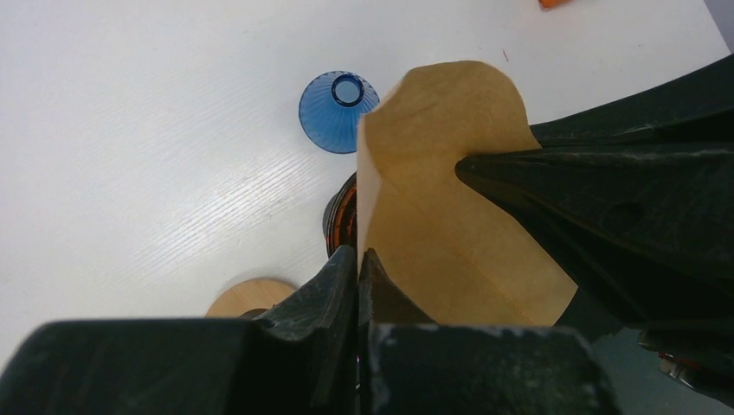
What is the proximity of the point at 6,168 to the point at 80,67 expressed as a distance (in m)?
0.124

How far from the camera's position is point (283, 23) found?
42.0 centimetres

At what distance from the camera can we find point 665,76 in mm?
504

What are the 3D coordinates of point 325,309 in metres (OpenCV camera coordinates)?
(-0.011, 0.022, 0.084)

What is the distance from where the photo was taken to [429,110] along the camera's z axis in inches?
4.73

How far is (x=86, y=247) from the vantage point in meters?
0.386

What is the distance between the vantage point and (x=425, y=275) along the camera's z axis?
161mm

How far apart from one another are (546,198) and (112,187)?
0.432m

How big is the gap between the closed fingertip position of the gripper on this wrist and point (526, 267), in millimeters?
69

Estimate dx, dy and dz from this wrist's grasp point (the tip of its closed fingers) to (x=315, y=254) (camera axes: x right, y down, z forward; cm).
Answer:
(-5.9, 3.2, 27.5)

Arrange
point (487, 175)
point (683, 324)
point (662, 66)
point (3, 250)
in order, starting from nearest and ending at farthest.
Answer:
point (683, 324)
point (487, 175)
point (3, 250)
point (662, 66)

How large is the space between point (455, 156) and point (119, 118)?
1.303 feet

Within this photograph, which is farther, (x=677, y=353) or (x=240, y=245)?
(x=240, y=245)

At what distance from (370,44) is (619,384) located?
539 mm

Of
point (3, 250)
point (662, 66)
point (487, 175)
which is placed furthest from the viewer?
point (662, 66)

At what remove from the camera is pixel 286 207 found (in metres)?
0.420

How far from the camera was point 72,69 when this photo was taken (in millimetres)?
384

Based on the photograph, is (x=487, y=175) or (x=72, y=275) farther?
(x=72, y=275)

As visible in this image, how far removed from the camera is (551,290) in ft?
0.508

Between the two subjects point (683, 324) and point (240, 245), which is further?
point (240, 245)

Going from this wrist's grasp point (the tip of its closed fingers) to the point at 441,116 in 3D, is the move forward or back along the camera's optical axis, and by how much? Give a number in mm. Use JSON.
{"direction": "back", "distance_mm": 27}

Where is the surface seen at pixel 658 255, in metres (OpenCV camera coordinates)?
(0.053, 0.008, 0.069)

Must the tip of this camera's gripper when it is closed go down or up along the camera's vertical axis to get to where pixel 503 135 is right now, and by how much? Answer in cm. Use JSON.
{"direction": "up", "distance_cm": 4.2}

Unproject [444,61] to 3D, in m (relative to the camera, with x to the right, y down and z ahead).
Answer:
(0.088, -0.182, 0.454)

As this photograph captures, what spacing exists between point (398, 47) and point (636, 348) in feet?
1.634

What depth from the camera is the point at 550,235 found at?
0.126 metres

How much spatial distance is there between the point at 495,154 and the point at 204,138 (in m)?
0.363
